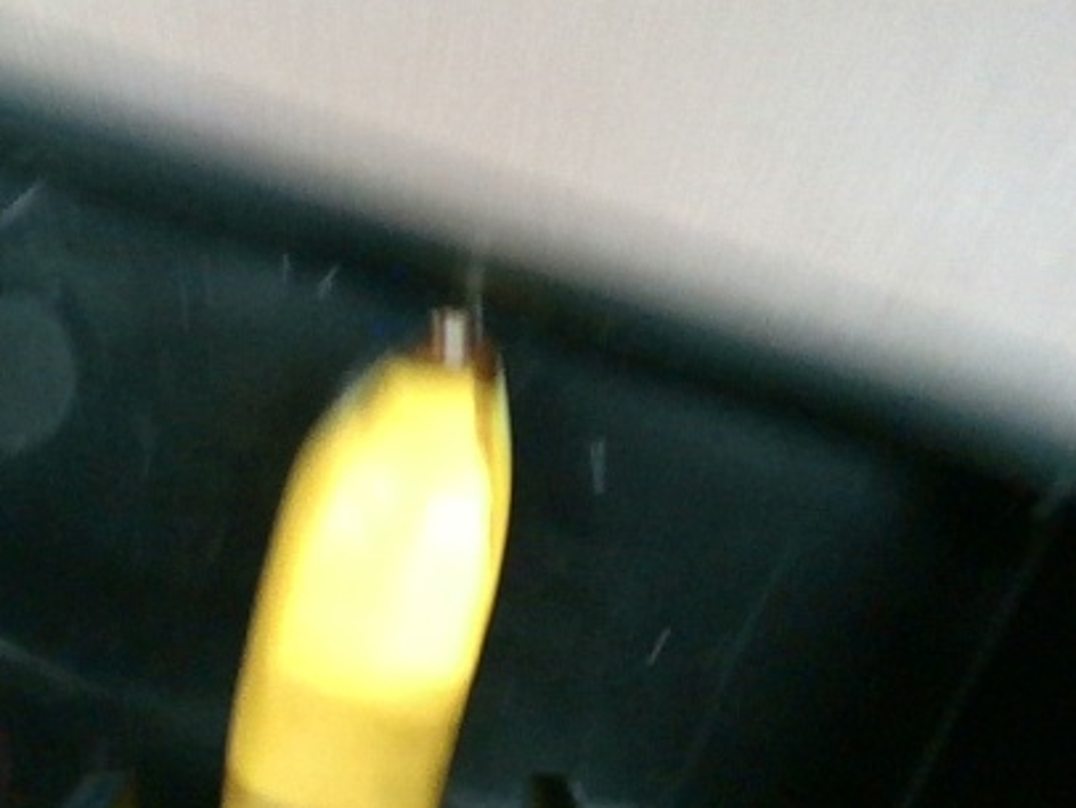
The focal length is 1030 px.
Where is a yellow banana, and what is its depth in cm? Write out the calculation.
Position in the image: (375, 597)
Edge pixels: (237, 700), (462, 709)
Span in the image = √((462 − 237)² + (709 − 700)²) = 225 px
True span ≈ 3.3 cm
Depth = focal length × true span / span in the image = 1030 × 3.3 / 225 = 15.1 cm
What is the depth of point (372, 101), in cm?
16.5
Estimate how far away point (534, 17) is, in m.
0.16
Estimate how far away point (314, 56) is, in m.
0.16
